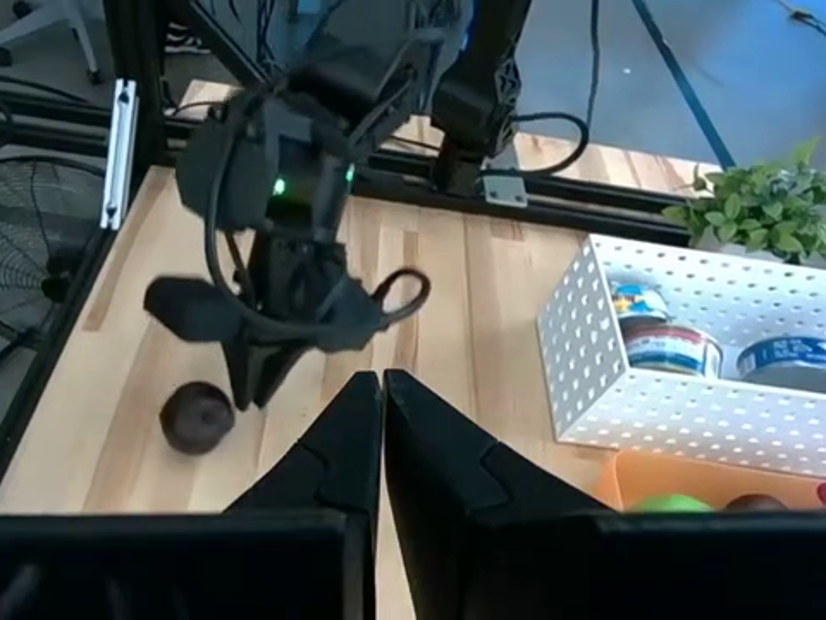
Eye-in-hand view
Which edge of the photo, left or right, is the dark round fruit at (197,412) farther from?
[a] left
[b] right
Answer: [b]
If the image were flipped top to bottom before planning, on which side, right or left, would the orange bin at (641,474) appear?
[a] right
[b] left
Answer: [a]
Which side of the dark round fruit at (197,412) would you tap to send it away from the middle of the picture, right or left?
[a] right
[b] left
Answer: [a]
